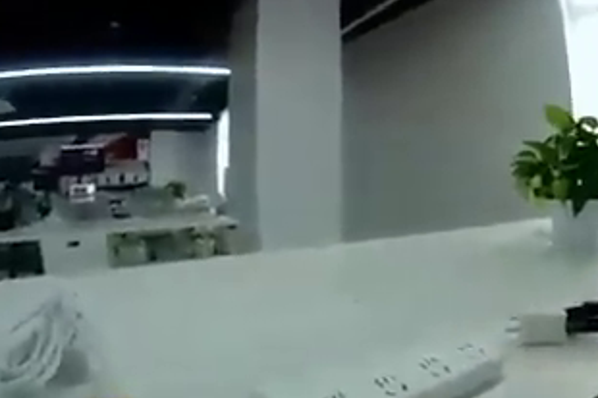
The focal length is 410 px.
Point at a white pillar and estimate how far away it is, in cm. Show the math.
Location: (284, 192)
Opposite edges: (230, 113), (340, 113)
Size in the image = 340 - 230 = 110 px
Actual size: about 84.7 cm
Depth = focal length * actual size / size in the image = 410 * 84.7 / 110 = 315.7 cm
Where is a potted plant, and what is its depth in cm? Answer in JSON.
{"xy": [579, 169], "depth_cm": 86.4}
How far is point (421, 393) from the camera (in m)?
0.281
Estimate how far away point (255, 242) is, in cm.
282.2
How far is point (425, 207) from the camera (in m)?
3.302
